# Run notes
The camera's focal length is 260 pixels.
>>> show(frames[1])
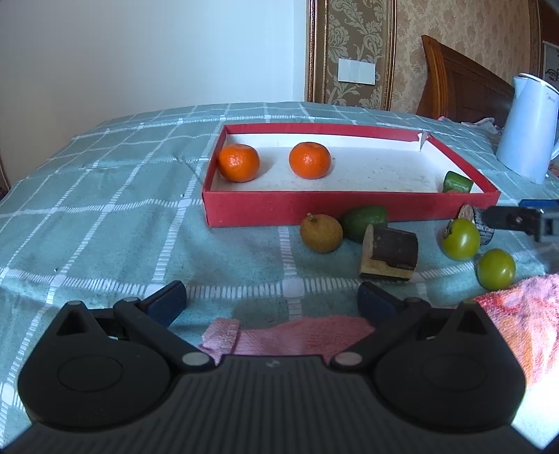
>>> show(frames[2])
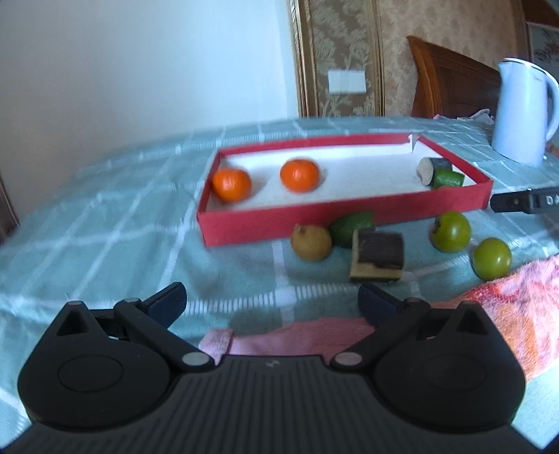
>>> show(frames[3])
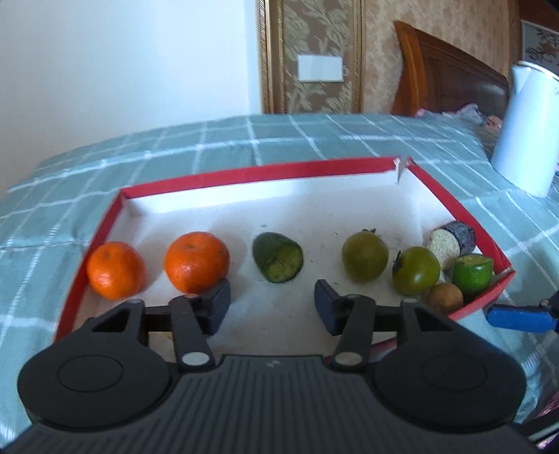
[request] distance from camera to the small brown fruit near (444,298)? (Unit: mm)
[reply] about 134 millimeters
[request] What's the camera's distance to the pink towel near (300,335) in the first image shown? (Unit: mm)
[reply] about 117 millimeters
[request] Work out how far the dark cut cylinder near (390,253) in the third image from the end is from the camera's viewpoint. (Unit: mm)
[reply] about 148 millimeters
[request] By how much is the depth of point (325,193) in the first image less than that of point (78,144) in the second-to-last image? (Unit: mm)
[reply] 522 millimeters
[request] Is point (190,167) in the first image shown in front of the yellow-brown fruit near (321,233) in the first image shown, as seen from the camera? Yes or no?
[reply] no
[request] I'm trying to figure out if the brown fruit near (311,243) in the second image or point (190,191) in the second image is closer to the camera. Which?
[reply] the brown fruit near (311,243) in the second image
